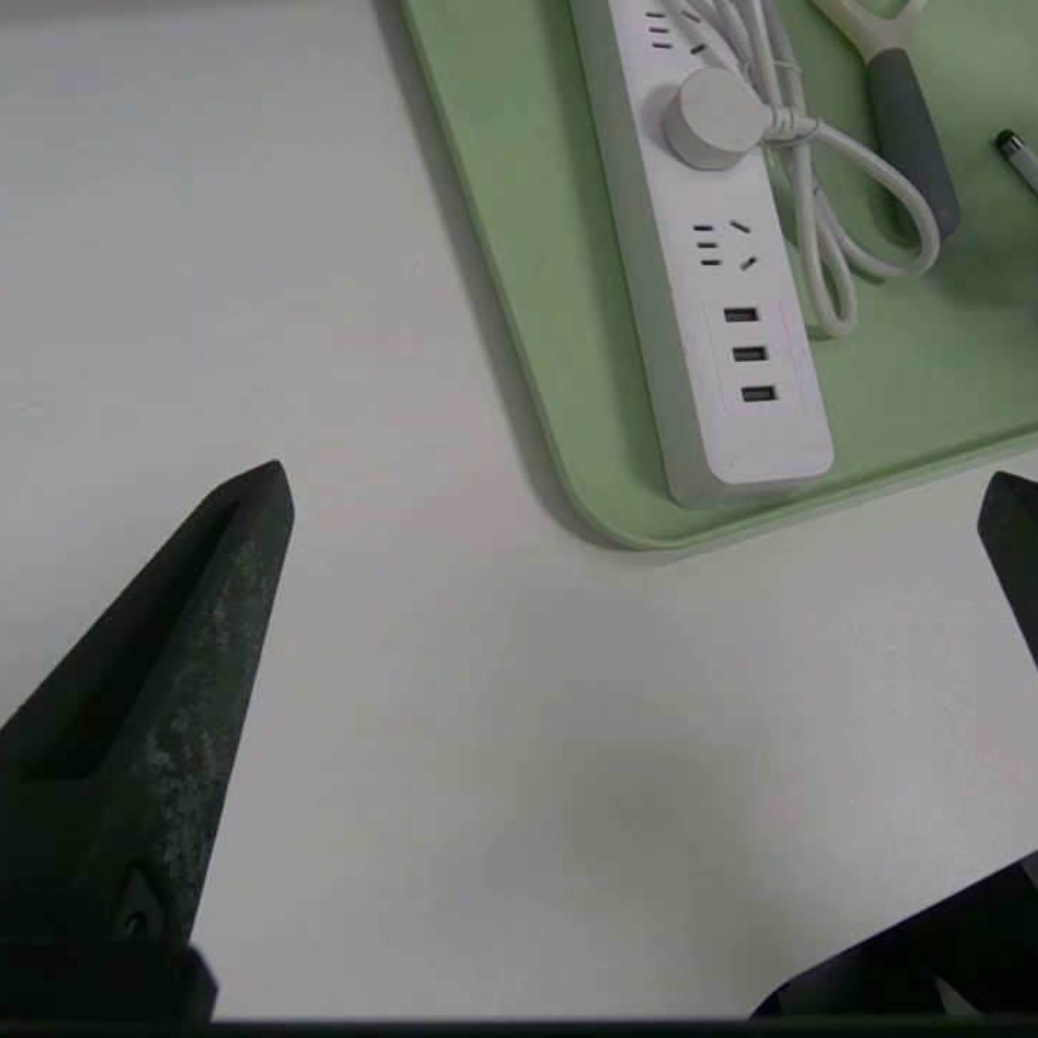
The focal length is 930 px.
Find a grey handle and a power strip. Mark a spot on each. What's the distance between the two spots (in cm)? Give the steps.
Grey handle: at (898, 105), depth: about 37.4 cm
Power strip: at (738, 405), depth: about 30.0 cm
Gap in the image plane: about 15.4 cm
Depth gap = 37.4 - 30.0 = 7.4 cm
Distance = sqrt(gap in the image plane^2 + depth gap^2) = sqrt(15.4^2 + 7.4^2) = 17.1 cm
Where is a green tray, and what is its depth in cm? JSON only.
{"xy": [982, 369], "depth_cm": 37.5}
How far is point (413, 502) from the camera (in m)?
0.293
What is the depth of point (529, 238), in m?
0.325
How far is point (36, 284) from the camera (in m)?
0.274
